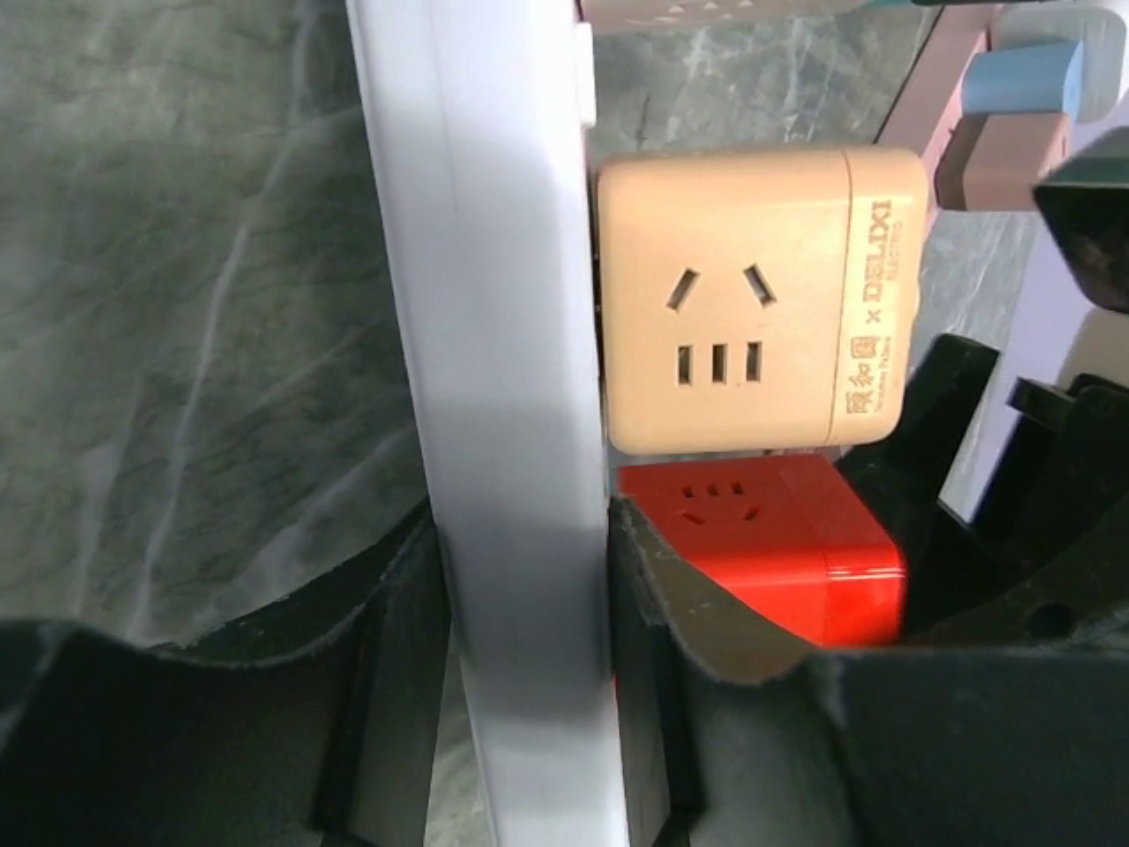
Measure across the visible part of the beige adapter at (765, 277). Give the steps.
Physical size ≈ 5.5 cm
Edge pixels: (761, 153), (772, 449)
Size in the image = √((772 − 761)² + (449 − 153)²) = 296 px
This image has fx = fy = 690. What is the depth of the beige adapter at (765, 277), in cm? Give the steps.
Distance from the camera = focal length × physical size / size in the image = 690 × 5.5 / 296 = 12.8 cm
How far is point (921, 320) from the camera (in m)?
0.453
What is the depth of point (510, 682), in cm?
13.0
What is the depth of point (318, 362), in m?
0.155
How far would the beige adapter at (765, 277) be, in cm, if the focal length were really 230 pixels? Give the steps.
Distance from the camera = focal length × physical size / size in the image = 230 × 5.5 / 296 = 4.3 cm
